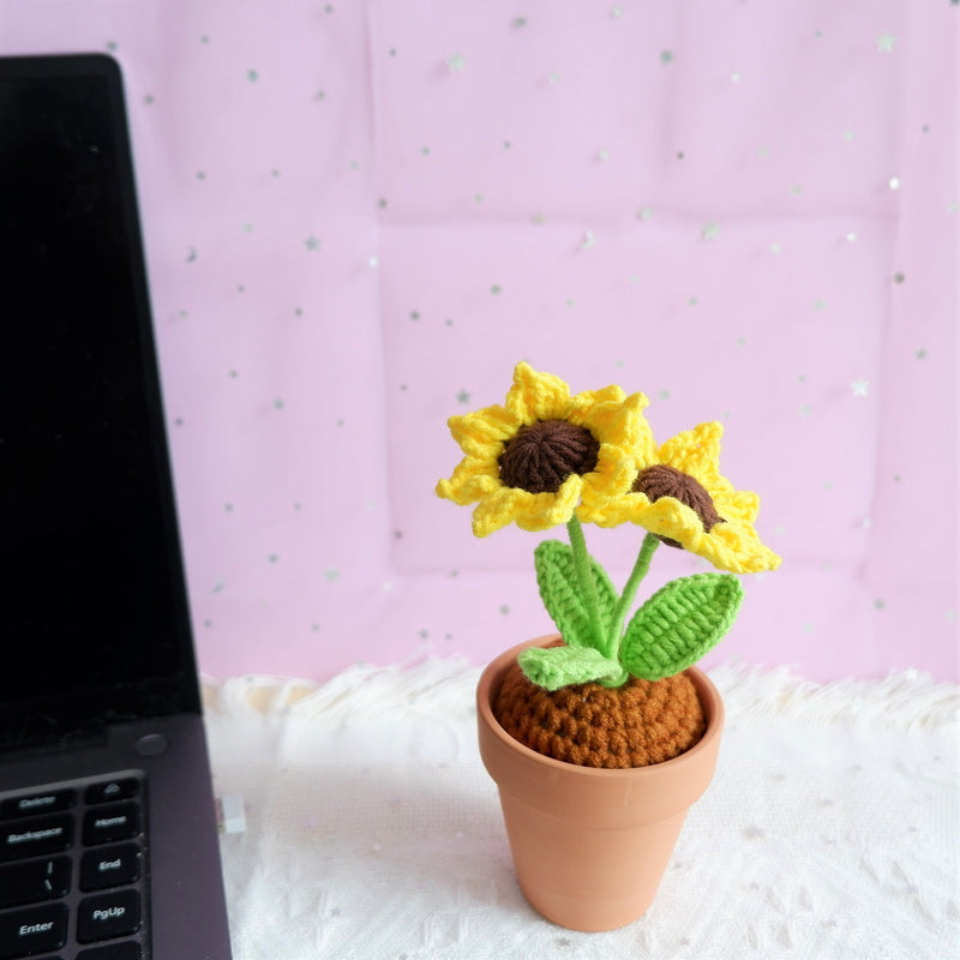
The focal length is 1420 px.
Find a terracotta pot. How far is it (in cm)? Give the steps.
Position in the image: (592, 815)
Edges: (477, 688), (657, 887)
Size in pixels = sqrt((657 - 477)**2 + (887 - 688)**2) = 268 px
Real size ~ 7.3 cm
Depth = focal length * real size / size in pixels = 1420 * 7.3 / 268 = 38.7 cm
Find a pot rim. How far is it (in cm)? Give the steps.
Position in the image: (575, 768)
Edges: (477, 701), (717, 737)
Size in pixels = sqrt((717 - 477)**2 + (737 - 701)**2) = 243 px
Real size ~ 6.9 cm
Depth = focal length * real size / size in pixels = 1420 * 6.9 / 243 = 40.3 cm
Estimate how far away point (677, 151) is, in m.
0.442
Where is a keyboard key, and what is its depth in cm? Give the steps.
Position in the image: (108, 916)
Edges: (77, 928), (139, 904)
Size in pixels = sqrt((139 - 77)**2 + (928 - 904)**2) = 66 px
Real size ~ 1.7 cm
Depth = focal length * real size / size in pixels = 1420 * 1.7 / 66 = 36.6 cm
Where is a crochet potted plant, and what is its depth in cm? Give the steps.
Position in the image: (610, 660)
Edges: (600, 391), (605, 929)
Size in pixels = sqrt((605 - 600)**2 + (929 - 391)**2) = 538 px
Real size ~ 14.4 cm
Depth = focal length * real size / size in pixels = 1420 * 14.4 / 538 = 38.0 cm
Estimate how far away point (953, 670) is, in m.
0.507
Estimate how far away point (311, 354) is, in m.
0.459
